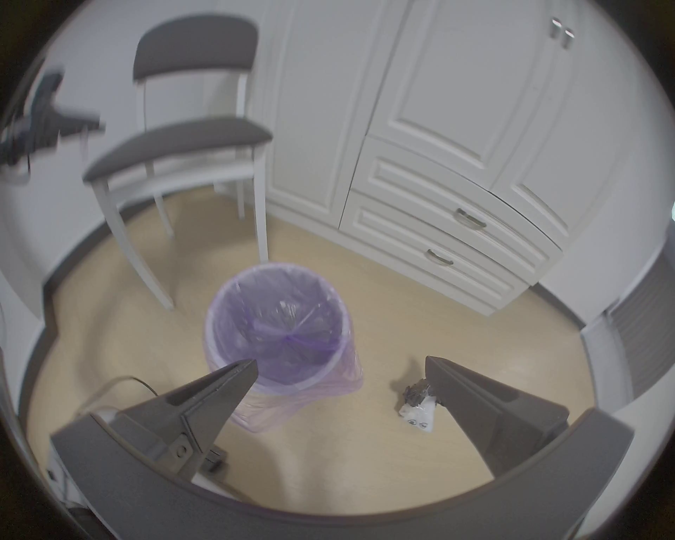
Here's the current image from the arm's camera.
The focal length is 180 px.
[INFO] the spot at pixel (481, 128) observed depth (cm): 32.0
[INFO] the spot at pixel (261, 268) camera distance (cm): 32.9
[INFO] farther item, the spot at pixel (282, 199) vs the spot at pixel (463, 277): spot at pixel (282, 199)
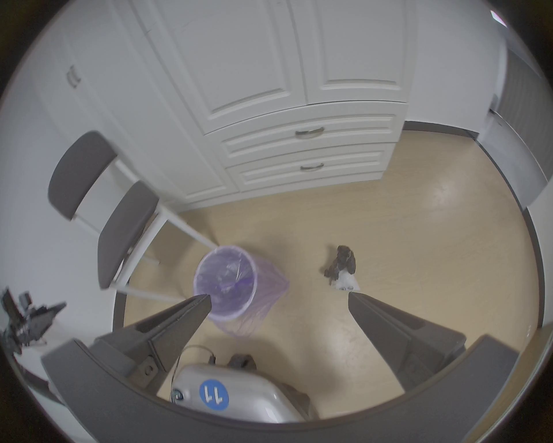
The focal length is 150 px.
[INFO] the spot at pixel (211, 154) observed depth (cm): 58.6
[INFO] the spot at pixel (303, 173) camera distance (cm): 70.4
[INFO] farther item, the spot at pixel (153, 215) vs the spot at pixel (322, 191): spot at pixel (322, 191)
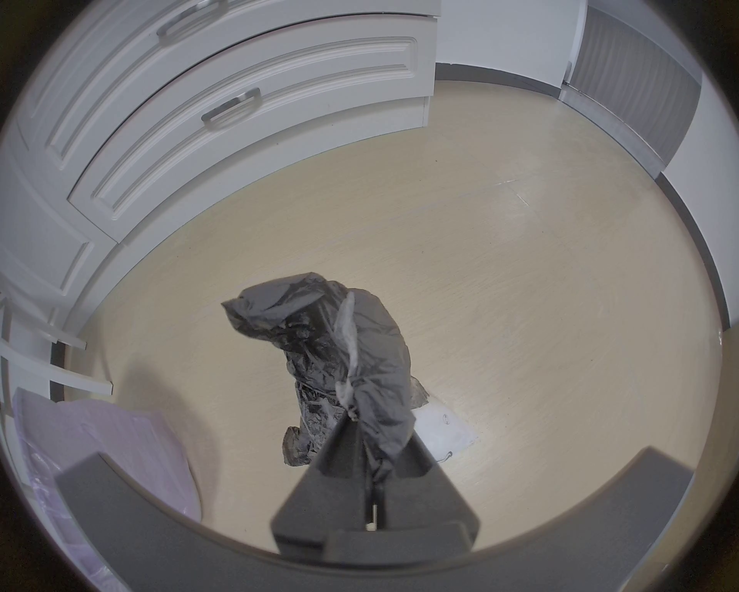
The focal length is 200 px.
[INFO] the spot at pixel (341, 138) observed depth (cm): 35.5
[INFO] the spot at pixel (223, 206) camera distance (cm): 34.3
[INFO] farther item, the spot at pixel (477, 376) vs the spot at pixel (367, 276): spot at pixel (367, 276)
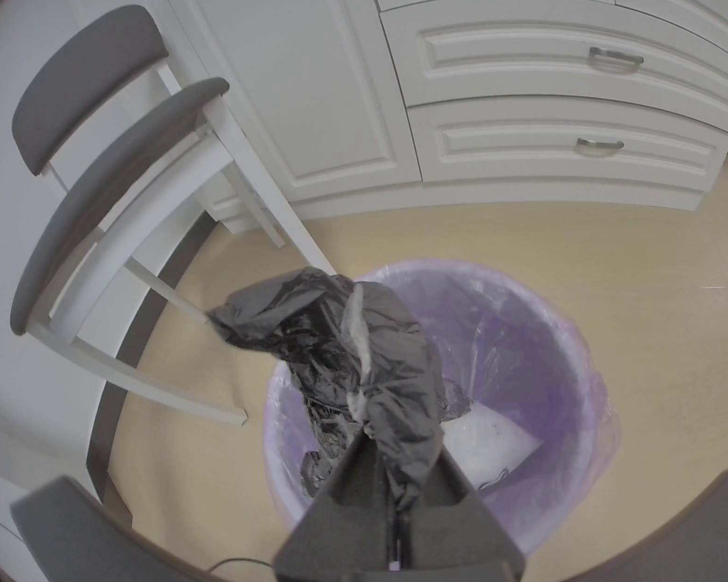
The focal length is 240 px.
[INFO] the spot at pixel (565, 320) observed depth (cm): 13.0
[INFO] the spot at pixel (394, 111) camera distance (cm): 40.8
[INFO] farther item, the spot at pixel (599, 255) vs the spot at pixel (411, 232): spot at pixel (411, 232)
